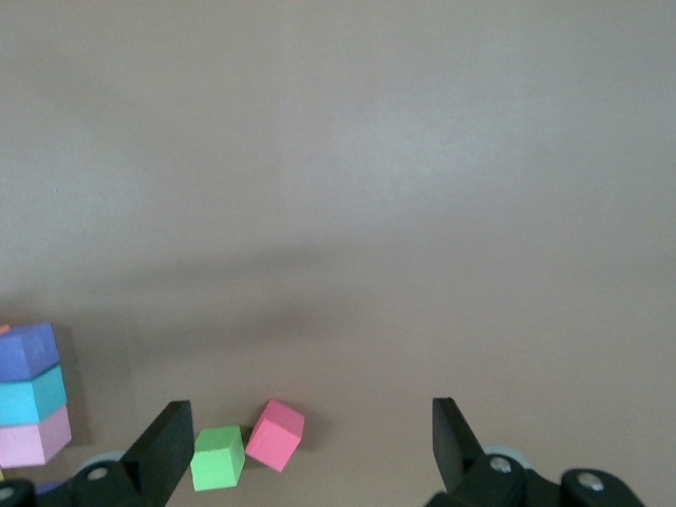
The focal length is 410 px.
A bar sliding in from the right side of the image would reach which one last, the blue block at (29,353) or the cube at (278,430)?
The blue block.

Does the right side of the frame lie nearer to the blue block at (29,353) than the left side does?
No.

